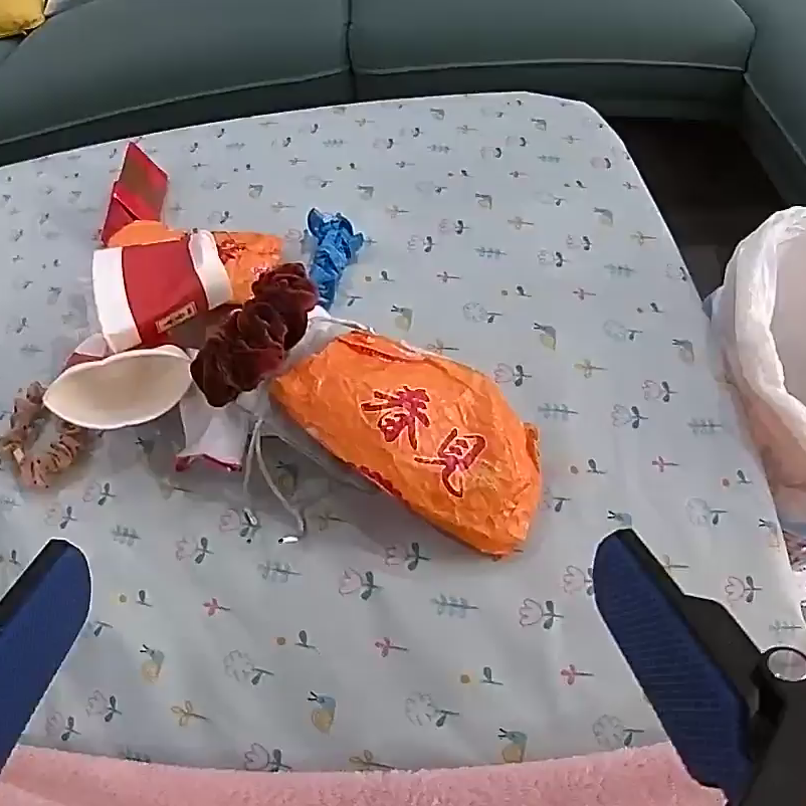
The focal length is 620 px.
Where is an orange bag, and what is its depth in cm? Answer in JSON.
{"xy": [416, 444], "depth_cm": 31.1}
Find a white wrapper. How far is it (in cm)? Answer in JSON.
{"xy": [225, 434], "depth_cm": 34.5}
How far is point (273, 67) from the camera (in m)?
0.892
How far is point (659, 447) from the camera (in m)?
0.335
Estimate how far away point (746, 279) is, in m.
0.353
